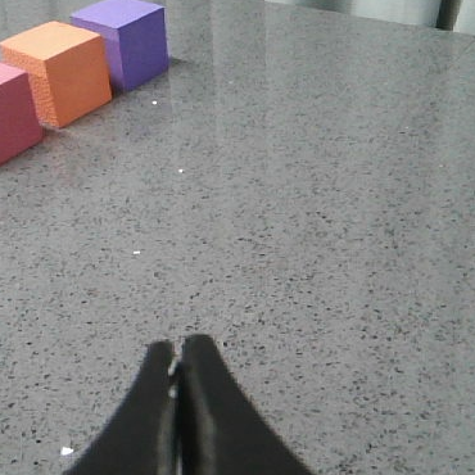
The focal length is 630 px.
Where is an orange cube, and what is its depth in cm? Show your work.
Pixel: (60, 55)
Endpoints: (40, 26), (88, 112)
Apparent size = √((88 − 40)² + (112 − 26)²) = 98 px
Real size ≈ 8.2 cm
Depth = focal length × real size ÷ apparent size = 630 × 8.2 ÷ 98 = 52.7 cm
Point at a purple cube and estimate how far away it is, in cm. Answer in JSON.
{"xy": [129, 23], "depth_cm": 53.4}
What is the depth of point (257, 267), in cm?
36.9
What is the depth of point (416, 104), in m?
0.51
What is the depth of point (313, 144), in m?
0.47
